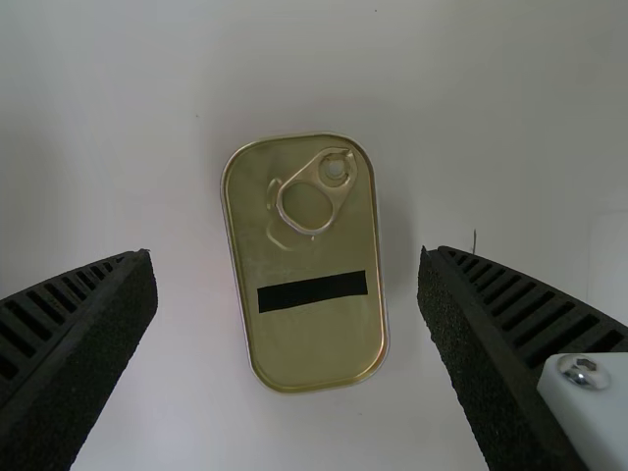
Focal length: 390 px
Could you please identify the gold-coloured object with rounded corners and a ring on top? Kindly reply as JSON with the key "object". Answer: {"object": "tin can"}
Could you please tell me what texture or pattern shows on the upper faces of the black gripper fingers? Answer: Parallel ridges and grooves
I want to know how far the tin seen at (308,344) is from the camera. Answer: approx. 154 mm
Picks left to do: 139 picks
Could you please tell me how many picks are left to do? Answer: 139 picks
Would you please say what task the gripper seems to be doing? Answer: Reaching to grasp a tin
